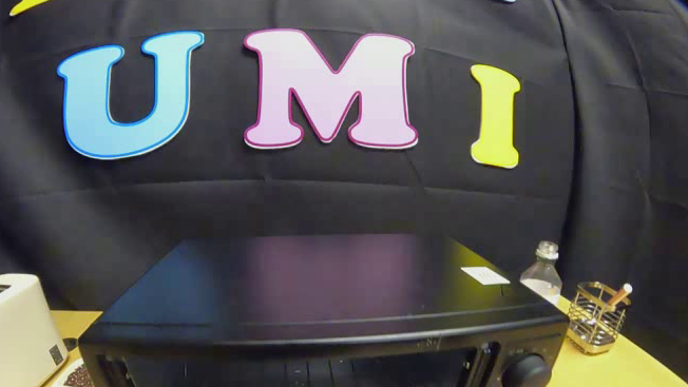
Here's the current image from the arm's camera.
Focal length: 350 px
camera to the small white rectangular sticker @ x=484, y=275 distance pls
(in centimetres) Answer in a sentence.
It's about 26.8 centimeters away.
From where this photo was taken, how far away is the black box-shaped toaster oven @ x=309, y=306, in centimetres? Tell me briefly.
Roughly 20.4 centimeters.
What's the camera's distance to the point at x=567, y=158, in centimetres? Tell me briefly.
Somewhere near 88.5 centimeters.
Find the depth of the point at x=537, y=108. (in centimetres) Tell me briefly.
84.3 centimeters or so.
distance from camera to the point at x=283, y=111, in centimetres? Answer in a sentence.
The depth is 69.9 centimeters.
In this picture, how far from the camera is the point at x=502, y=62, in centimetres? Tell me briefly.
80.6 centimeters or so.
